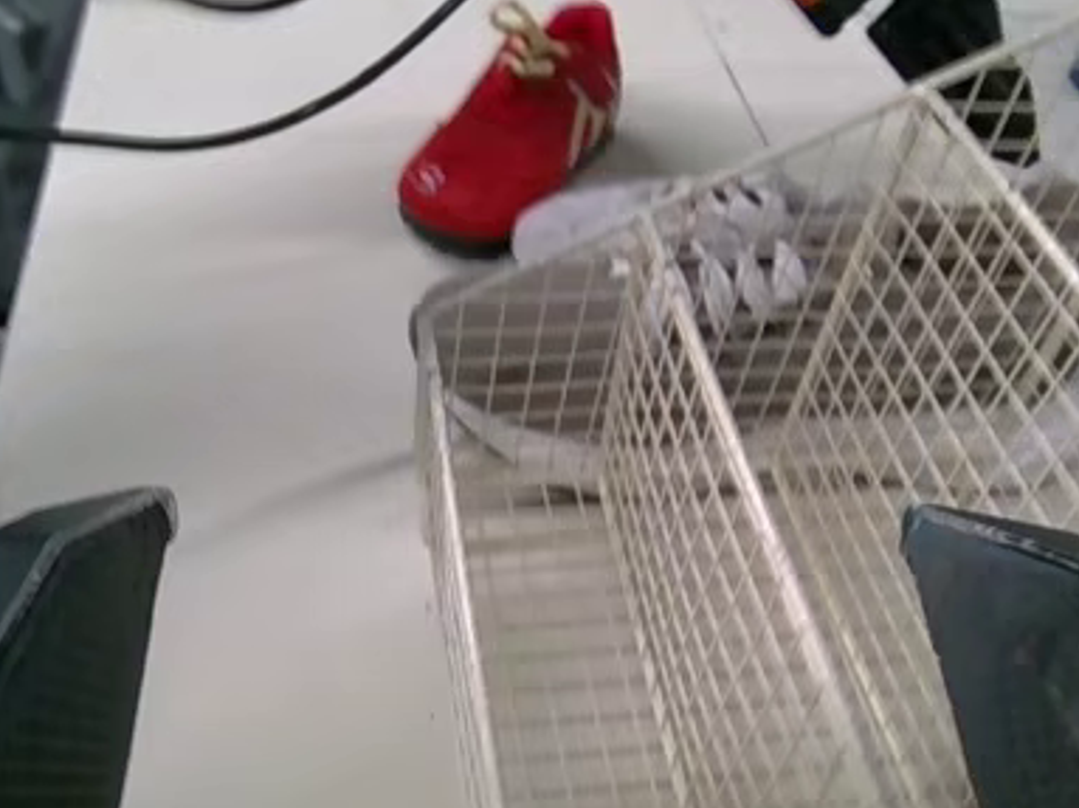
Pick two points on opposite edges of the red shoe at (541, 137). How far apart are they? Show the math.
True size: about 6.6 cm
Opposite edges: (468, 97), (586, 163)
Apparent size = sqrt((586 - 468)^2 + (163 - 97)^2) = 135 px
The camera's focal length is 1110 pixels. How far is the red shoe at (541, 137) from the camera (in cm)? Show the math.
Distance = focal length * true size / apparent size = 1110 * 6.6 / 135 = 54.3 cm
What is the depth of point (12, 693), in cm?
6.7
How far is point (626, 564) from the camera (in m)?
0.402
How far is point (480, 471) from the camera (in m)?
0.426
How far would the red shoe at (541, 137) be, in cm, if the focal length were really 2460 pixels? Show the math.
Distance = focal length * true size / apparent size = 2460 * 6.6 / 135 = 120.3 cm
